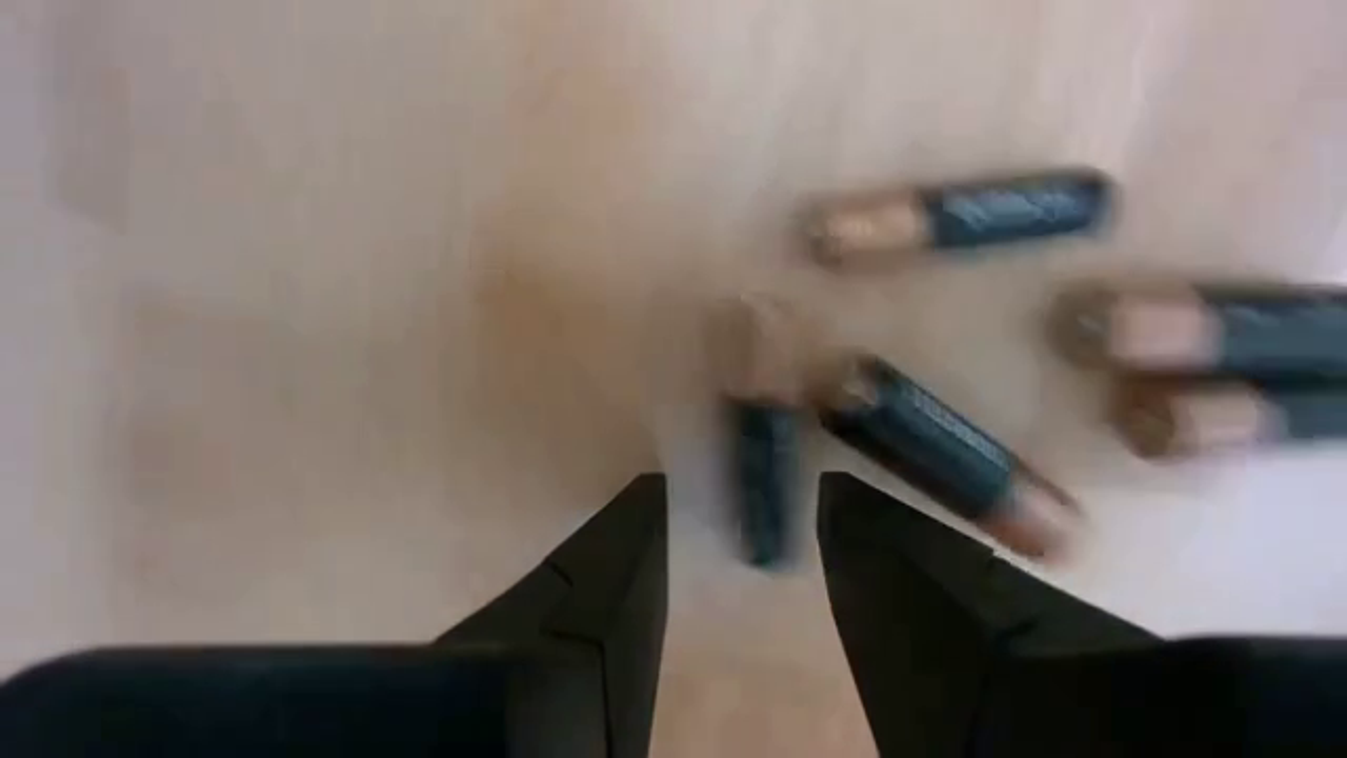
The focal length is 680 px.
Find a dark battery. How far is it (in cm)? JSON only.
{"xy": [1175, 327], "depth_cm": 9.4}
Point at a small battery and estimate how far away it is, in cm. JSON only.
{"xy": [880, 228], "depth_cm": 9.2}
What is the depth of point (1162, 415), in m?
0.101
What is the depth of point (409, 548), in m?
0.097
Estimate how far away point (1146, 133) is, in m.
0.098
